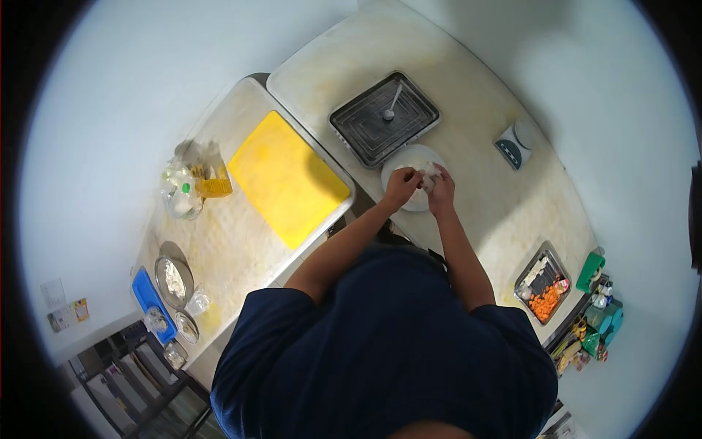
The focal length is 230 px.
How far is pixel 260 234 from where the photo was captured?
2.596 feet

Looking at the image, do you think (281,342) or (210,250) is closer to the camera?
(281,342)

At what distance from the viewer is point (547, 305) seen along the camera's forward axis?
28.01 inches

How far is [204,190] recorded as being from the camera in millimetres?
627

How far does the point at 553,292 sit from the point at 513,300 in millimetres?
240

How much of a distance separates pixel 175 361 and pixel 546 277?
7.827 feet

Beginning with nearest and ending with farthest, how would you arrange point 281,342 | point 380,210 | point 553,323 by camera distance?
1. point 281,342
2. point 380,210
3. point 553,323

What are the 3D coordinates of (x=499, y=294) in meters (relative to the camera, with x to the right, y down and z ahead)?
(0.548, 0.307, 0.757)

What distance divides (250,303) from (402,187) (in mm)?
421

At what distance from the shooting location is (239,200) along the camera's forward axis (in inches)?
31.20

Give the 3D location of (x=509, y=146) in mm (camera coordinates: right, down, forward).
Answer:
(557, -276, 696)

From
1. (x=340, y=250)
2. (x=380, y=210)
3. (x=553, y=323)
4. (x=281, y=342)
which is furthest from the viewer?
(x=553, y=323)

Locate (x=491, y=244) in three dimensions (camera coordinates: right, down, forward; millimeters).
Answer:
(481, 97, 748)

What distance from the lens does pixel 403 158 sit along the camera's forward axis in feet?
2.34

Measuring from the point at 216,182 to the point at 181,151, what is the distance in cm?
33.6

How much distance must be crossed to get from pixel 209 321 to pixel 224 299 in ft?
0.71

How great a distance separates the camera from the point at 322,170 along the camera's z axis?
0.73 metres

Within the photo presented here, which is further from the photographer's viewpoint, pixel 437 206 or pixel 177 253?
pixel 177 253

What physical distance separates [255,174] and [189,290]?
2.174 feet

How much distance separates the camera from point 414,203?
2.340 feet

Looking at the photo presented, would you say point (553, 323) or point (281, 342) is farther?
point (553, 323)

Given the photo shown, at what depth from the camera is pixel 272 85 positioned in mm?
713

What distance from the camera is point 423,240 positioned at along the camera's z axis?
2.513ft
